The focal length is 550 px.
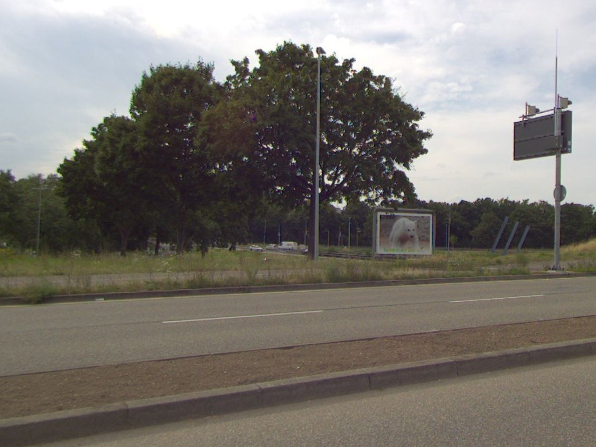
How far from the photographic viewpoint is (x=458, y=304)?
9.97 metres

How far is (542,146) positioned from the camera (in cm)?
2047

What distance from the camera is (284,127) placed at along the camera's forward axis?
1101 inches

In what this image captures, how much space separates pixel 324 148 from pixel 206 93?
8705 millimetres

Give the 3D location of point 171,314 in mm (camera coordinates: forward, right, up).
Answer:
(9062, -2016, -1414)

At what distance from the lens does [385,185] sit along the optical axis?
104 feet

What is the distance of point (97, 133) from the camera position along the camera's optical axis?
45.7m

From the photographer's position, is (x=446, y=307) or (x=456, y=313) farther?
(x=446, y=307)

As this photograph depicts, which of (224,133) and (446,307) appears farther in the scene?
(224,133)

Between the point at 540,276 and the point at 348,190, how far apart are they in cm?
2443

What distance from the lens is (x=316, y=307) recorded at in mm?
9947

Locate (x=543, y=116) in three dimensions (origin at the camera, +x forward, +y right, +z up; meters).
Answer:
(20.46, 9.37, 3.93)

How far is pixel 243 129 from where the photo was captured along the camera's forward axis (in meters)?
29.6

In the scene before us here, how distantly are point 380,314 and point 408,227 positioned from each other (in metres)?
62.2

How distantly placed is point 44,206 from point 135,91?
48624 millimetres

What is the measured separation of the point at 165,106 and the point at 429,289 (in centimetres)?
2808

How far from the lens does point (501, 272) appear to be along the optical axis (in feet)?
58.8

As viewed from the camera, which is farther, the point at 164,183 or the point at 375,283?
the point at 164,183

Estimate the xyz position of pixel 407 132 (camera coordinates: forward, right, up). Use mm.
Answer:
(31819, 6421, 5100)

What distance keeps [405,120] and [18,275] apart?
23971 millimetres

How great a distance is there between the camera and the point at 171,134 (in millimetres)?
36001

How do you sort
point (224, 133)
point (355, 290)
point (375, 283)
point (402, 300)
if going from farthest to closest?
point (224, 133) → point (375, 283) → point (355, 290) → point (402, 300)

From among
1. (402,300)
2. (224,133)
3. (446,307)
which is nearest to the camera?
(446,307)
